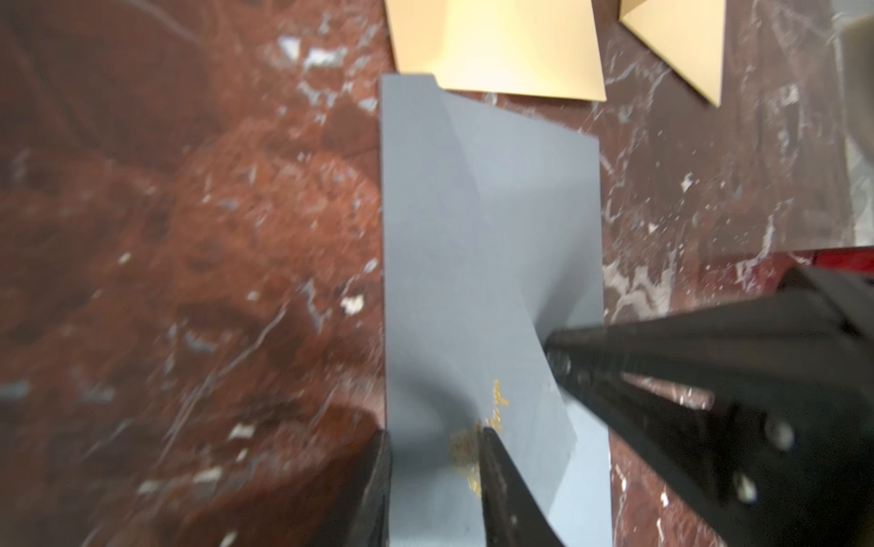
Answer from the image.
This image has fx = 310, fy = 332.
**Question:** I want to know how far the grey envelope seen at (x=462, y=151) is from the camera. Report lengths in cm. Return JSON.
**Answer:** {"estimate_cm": 11.5}

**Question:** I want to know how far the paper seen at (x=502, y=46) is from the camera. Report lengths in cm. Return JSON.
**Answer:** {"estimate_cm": 12.5}

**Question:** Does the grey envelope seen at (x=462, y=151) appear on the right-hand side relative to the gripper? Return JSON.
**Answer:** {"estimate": true}

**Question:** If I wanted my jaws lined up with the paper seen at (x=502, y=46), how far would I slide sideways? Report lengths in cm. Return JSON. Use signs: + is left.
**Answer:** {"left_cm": -2.7}

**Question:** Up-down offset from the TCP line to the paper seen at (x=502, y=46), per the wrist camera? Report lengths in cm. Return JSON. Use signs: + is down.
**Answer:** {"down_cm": -10.8}

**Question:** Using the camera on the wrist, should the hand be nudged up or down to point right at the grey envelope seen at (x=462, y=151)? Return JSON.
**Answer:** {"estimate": "up"}

